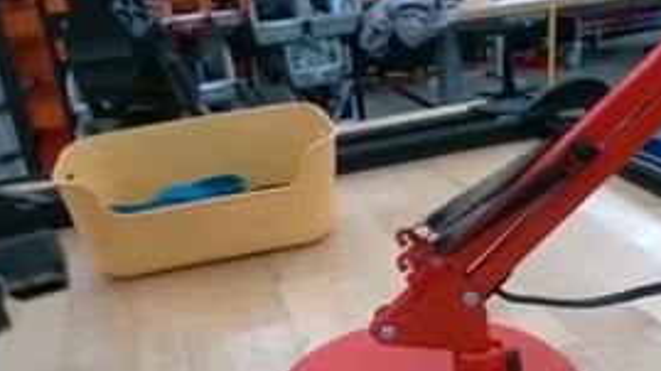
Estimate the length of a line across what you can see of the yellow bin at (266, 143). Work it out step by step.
Actual size: about 18.6 cm
Edge pixels: (69, 213), (332, 166)
Apparent size = sqrt((332 - 69)^2 + (213 - 166)^2) = 267 px
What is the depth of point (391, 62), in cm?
241.1
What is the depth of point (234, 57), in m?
2.208
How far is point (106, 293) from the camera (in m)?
0.566
